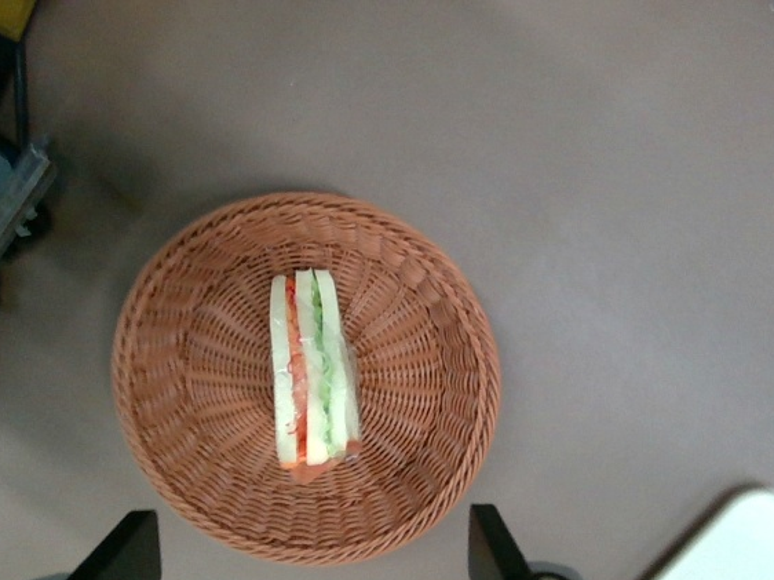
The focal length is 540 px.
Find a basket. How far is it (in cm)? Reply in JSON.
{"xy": [412, 453], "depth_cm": 46.0}
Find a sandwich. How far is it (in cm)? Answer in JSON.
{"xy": [311, 374], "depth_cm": 35.9}
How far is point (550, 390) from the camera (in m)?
0.455
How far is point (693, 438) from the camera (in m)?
0.460
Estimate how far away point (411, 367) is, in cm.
43.9
